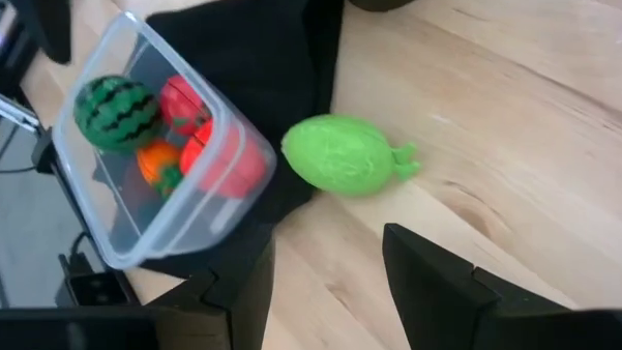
Query: From where this photo was taken, how far away is pixel [297, 48]? No need to be exact.
Result: Approximately 254 mm
Query: Is pixel [424, 258] further away from the camera than pixel [327, 27]? Answer yes or no.
Result: No
Query: how far pixel [291, 83] from pixel [611, 260]
No need to be exact.
Result: Approximately 218 mm
Query: What's the camera's distance to pixel [291, 83]? No need to be exact.
Result: Approximately 258 mm
